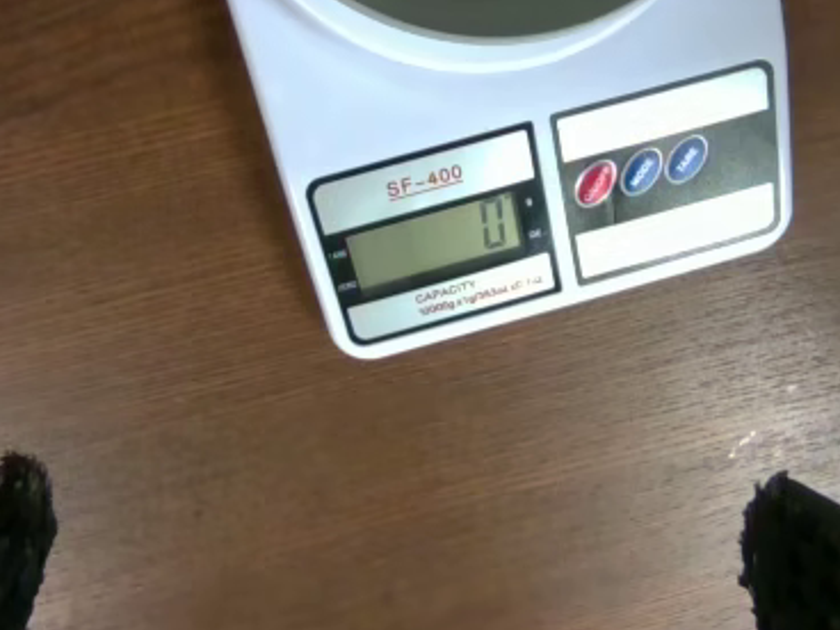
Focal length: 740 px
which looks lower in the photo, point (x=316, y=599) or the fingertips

point (x=316, y=599)

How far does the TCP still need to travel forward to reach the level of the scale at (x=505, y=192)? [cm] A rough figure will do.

14

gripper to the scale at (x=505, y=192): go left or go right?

right

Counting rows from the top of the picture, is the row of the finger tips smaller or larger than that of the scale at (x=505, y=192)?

larger

